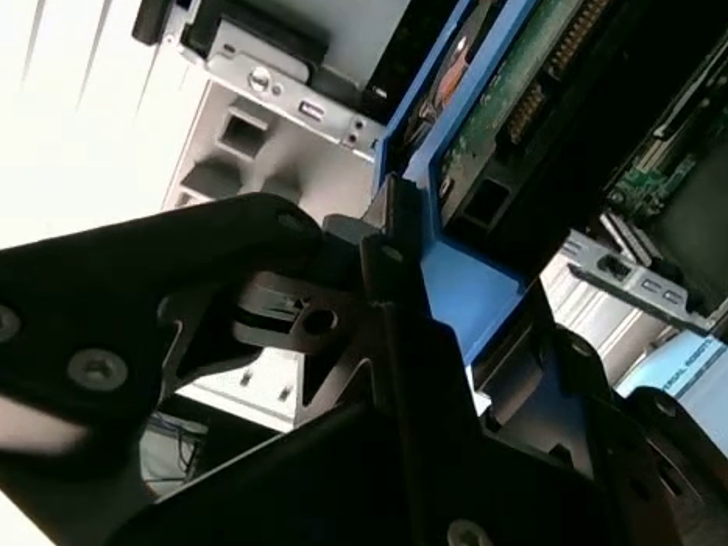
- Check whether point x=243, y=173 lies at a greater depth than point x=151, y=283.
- Yep
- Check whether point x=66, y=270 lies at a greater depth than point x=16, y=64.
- Nope
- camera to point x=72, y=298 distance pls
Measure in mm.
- I'd estimate 78mm.
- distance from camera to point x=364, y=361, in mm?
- Estimated at 93mm.
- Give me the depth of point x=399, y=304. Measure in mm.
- The depth is 98mm.
